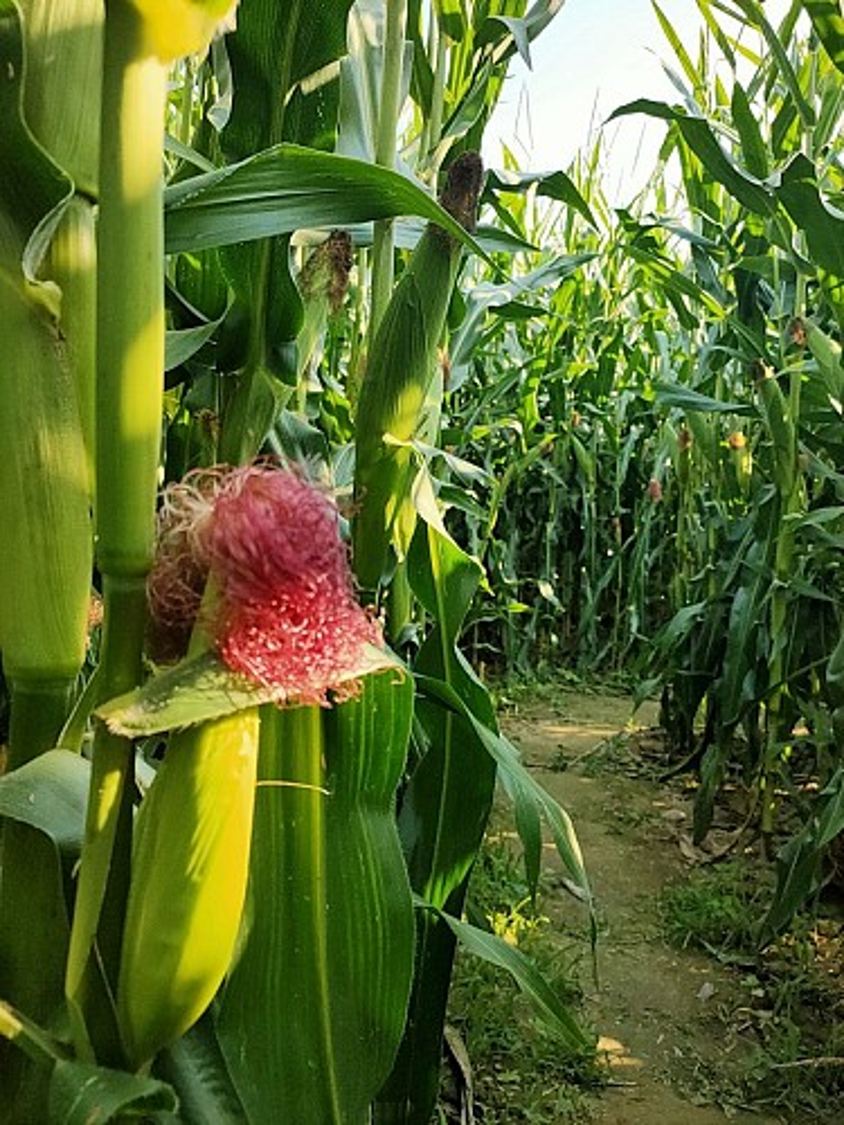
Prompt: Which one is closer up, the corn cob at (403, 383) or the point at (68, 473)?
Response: The point at (68, 473) is nearer the lens.

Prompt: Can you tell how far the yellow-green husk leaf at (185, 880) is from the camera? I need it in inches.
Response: 29.8 in from the camera.

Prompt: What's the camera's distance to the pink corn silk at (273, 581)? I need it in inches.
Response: Depth: 30.0 in.

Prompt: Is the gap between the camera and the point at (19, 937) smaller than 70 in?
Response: Yes

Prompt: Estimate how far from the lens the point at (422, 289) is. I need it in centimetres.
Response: It's about 103.8 cm away.

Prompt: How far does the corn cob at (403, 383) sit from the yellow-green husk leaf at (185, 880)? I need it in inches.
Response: Estimated: 16.2 in.

